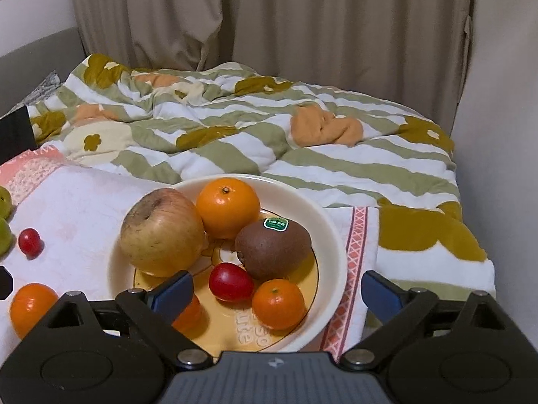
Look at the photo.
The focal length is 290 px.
Operator: open gripper how much for the small mandarin located at 279,304? Report lengths in m.
Robot: Approx. 0.039 m
Operator: Can you estimate how far the red tomato located at 230,282 is from the kiwi located at 273,247? Report lengths in m.
Robot: Approx. 0.041 m
Operator: Which is further into the scene, the small mandarin located at 279,304 or the cream bowl located at 331,239?
Robot: The cream bowl
